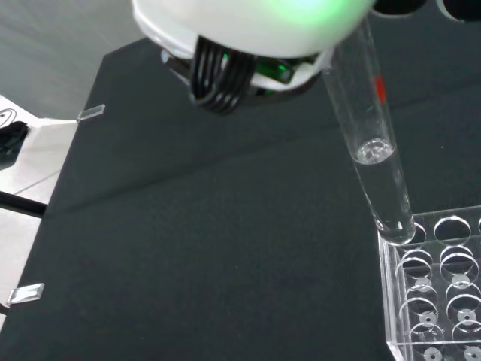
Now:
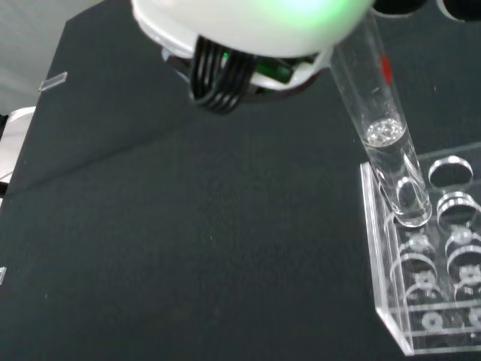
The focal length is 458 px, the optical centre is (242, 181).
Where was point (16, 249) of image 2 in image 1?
[53, 267]
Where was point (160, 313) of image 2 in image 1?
[188, 334]
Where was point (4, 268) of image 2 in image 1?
[43, 284]
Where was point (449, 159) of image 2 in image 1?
[451, 218]
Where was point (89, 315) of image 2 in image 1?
[122, 332]
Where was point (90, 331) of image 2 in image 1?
[123, 347]
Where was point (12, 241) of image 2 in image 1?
[50, 260]
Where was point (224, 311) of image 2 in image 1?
[247, 336]
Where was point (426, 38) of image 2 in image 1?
[435, 102]
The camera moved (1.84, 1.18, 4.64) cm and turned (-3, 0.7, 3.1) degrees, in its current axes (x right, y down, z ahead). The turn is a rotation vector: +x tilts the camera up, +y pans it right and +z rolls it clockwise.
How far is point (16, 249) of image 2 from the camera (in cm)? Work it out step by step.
In image 1: (53, 267)
Lens distortion: small
Corrected for the turn = (53, 267) rotated by (3, -0.7, -3.1) degrees = (52, 253)
Disparity in x = 52 - 16 = 36 px
Pixels from centre = 52 - 242 = -190 px
Depth = (focal length * move right - pixels from centre * move ahead) / disparity = (458 * 1.84 - (-190) * 4.64) / 36 = (842.72 - (-881.6)) / 36 = 1724.32 / 36 = 47.9 cm
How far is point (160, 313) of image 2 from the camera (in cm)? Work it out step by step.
In image 1: (188, 334)
Lens distortion: small
Corrected for the turn = (188, 334) rotated by (3, -0.7, -3.1) degrees = (191, 311)
Disparity in x = 191 - 160 = 31 px
Pixels from centre = 191 - 242 = -51 px
Depth = (focal length * move right - pixels from centre * move ahead) / disparity = (458 * 1.84 - (-51) * 4.64) / 31 = (842.72 - (-236.64)) / 31 = 1079.36 / 31 = 34.8 cm
